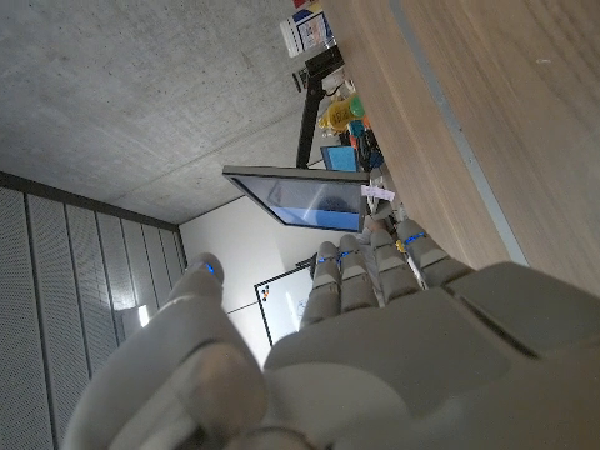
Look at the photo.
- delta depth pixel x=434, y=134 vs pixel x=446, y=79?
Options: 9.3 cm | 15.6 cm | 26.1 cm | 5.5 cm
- 5.5 cm
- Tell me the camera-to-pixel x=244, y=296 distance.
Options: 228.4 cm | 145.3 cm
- 228.4 cm
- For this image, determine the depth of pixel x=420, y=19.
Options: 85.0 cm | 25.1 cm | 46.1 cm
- 25.1 cm
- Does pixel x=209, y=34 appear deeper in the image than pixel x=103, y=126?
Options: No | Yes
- No
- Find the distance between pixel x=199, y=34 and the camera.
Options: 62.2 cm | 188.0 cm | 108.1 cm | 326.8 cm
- 108.1 cm
